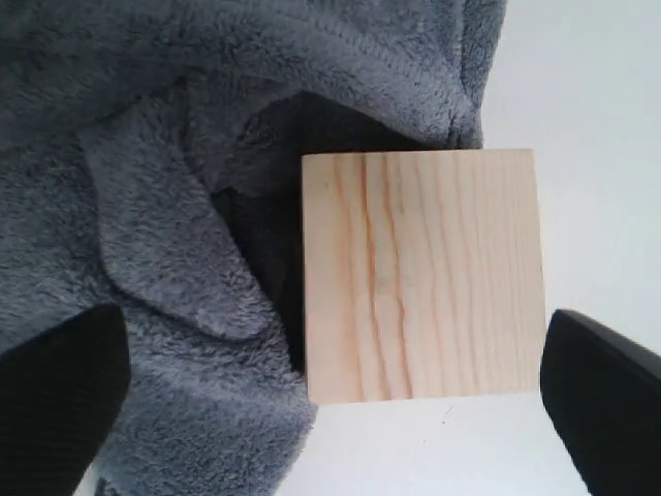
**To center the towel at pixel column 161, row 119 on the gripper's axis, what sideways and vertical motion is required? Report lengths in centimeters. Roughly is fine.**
Move the gripper 5 cm to the left and 5 cm up.

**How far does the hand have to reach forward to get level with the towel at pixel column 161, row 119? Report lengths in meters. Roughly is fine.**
Close to 0.06 m.

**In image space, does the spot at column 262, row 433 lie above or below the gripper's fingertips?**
The spot at column 262, row 433 appears below the gripper's fingertips in the picture.

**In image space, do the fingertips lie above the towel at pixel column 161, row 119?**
No.

